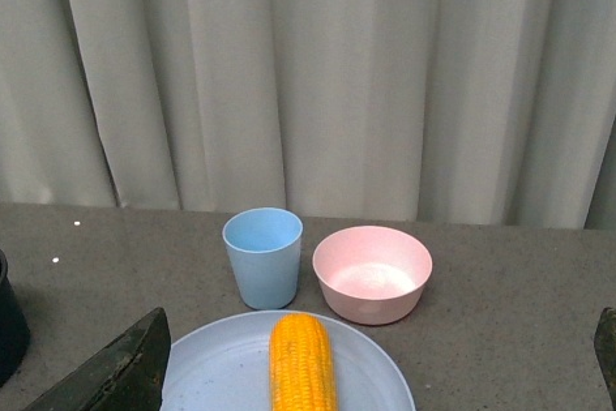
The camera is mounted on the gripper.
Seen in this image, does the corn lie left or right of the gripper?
left
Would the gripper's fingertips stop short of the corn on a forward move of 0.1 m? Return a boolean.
true
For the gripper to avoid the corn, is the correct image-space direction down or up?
up
